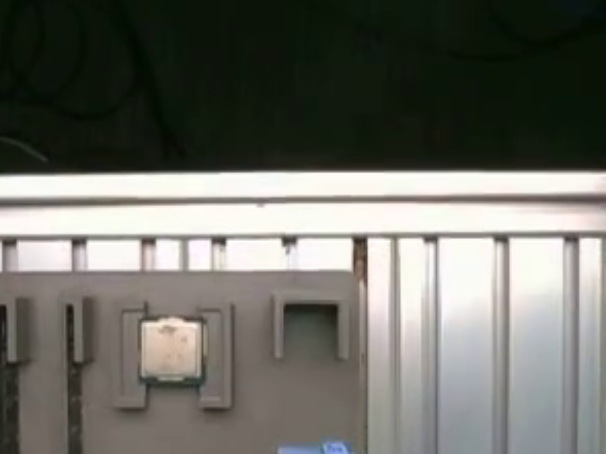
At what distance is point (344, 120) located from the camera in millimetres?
1327

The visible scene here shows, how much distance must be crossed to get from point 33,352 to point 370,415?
0.630ft

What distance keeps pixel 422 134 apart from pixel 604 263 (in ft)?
2.883

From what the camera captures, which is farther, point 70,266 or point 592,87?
point 592,87

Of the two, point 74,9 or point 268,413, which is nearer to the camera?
point 268,413

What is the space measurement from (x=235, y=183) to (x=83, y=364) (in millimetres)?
132

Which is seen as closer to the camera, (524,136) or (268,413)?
(268,413)

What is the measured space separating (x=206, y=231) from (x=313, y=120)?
88.3cm

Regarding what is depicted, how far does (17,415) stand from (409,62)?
1026mm

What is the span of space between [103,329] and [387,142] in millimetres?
934

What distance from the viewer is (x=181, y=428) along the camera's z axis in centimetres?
44.0

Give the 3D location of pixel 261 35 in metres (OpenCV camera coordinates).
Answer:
(-0.066, -0.299, 1.338)

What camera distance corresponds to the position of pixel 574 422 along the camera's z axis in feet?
1.491

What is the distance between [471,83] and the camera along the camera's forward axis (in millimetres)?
1338

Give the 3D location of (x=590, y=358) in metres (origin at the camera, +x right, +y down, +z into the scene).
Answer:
(0.163, 0.075, 0.459)

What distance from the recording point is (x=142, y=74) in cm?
132.9

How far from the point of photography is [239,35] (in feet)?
4.387

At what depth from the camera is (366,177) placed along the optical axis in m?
0.467

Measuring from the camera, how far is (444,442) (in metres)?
0.452

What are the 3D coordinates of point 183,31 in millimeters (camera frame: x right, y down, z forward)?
(-190, -306, 1336)

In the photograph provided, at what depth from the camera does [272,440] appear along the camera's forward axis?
44.1 centimetres
